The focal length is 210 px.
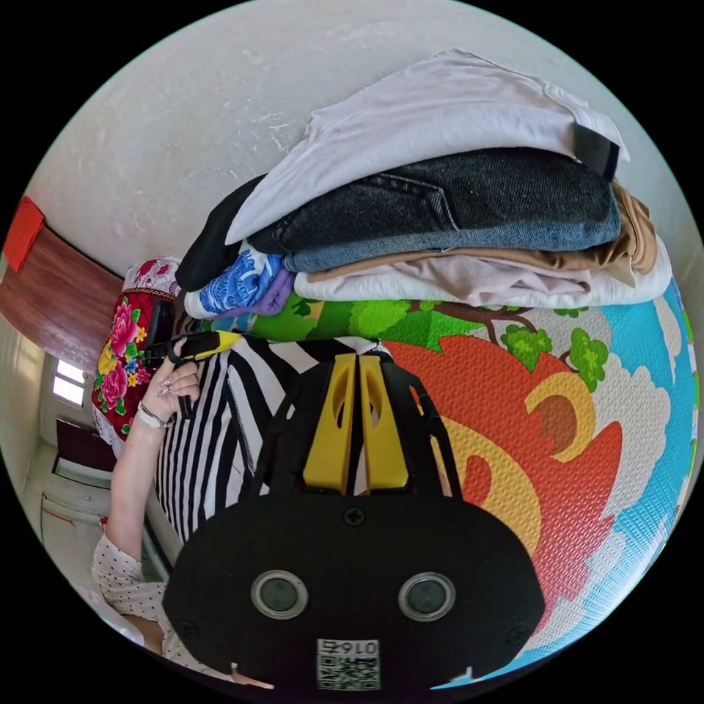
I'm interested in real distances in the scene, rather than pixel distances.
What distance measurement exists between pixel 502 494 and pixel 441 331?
202 mm

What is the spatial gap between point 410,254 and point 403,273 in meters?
0.034

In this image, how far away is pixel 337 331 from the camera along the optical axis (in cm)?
33.5

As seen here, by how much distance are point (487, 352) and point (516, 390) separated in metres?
0.055

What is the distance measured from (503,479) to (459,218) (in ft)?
0.781

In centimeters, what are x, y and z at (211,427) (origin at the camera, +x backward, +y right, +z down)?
(-41.1, -34.3, 16.1)

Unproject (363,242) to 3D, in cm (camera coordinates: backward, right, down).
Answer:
(-22.2, 1.0, -13.8)

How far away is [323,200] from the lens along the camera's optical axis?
16.6 cm

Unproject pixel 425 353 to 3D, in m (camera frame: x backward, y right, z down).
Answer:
(-0.249, 0.089, -0.008)

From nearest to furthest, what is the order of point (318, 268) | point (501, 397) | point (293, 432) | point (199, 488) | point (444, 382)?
point (293, 432)
point (501, 397)
point (444, 382)
point (318, 268)
point (199, 488)

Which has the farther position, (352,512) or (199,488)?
(199,488)

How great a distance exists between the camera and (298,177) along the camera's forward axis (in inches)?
7.14

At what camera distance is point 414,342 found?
262 mm

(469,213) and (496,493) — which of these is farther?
(496,493)

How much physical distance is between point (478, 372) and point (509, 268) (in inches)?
4.62

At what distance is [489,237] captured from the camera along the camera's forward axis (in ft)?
0.488

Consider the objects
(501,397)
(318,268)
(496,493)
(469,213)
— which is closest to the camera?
(469,213)

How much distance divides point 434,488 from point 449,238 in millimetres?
207

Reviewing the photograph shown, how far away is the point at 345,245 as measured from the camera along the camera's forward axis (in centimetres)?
23.8

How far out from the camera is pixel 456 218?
12.4cm

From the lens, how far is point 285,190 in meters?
0.189

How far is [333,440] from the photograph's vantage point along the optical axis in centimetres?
7.1

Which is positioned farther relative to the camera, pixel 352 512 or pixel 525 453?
pixel 525 453
